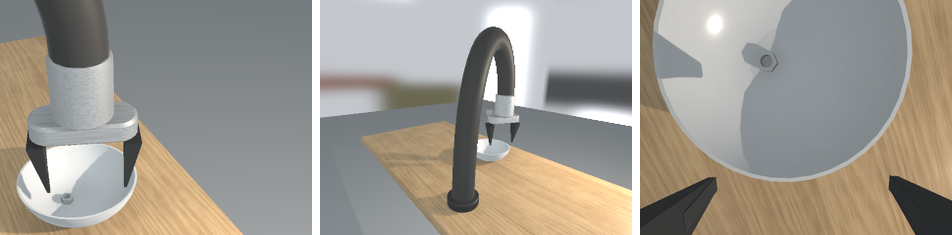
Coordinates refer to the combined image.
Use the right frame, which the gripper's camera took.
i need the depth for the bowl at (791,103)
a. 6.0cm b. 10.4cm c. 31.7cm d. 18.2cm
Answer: d.
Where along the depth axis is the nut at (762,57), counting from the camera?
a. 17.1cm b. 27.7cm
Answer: a.
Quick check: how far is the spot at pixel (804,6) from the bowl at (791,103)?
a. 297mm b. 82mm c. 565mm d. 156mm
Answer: b.
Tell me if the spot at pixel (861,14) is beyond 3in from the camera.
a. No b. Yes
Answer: b.
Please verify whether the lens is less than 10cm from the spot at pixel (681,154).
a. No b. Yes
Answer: a.
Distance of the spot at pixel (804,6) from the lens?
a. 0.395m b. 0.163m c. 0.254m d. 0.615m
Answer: b.
